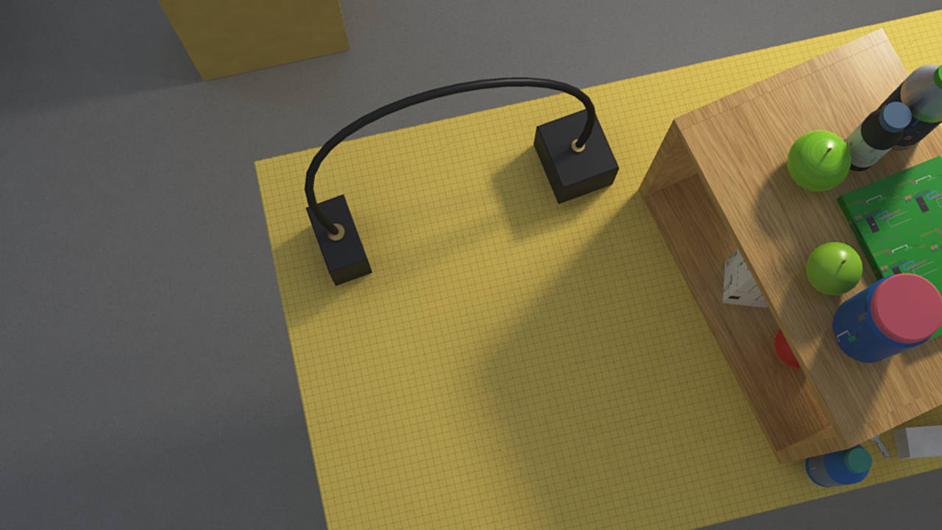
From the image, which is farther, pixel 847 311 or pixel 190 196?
pixel 190 196

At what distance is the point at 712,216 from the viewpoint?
5.068 feet

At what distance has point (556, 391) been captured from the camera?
4.924ft

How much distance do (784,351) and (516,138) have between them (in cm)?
48.0

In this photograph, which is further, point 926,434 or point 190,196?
point 190,196

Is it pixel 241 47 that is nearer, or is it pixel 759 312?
pixel 759 312

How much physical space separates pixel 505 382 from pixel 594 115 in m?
0.382

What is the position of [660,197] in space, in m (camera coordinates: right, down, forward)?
(0.269, -0.096, 1.551)

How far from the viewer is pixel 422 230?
5.099ft

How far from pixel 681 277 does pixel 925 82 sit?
464 millimetres

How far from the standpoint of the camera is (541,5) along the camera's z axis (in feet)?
7.889

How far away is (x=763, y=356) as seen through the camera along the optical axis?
4.912ft

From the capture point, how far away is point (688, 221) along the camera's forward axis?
5.061 feet

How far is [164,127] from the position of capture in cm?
233.2

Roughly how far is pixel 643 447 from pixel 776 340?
22.9 centimetres

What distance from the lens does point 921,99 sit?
1183mm

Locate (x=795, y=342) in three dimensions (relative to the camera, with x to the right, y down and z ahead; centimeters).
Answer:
(36.8, 8.8, 123.8)
